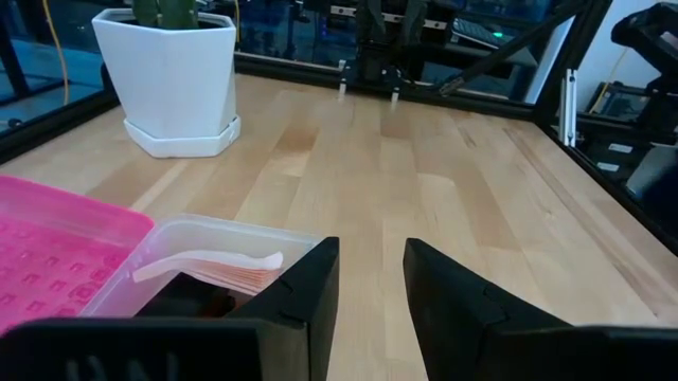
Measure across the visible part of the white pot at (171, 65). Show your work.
Real size ~ 12.2 cm
Edge pixels: (113, 84), (233, 79)
Apparent size = sqrt((233 - 113)**2 + (84 - 79)**2) = 120 px
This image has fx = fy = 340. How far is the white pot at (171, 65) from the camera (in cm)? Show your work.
Depth = focal length * real size / apparent size = 340 * 12.2 / 120 = 34.6 cm
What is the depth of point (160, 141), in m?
0.375
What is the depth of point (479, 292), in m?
0.067
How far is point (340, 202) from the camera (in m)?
0.365
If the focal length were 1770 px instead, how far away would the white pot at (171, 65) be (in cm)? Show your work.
Depth = focal length * real size / apparent size = 1770 * 12.2 / 120 = 179.9 cm
